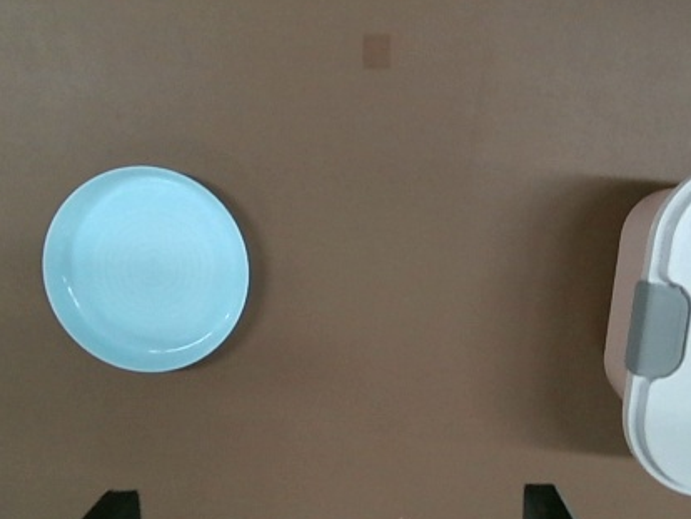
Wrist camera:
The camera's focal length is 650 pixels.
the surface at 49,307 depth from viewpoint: 61 centimetres
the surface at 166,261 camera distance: 59 centimetres
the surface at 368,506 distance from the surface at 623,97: 44 centimetres
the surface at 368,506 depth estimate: 62 centimetres
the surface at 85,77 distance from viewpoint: 58 centimetres
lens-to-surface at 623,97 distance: 55 centimetres
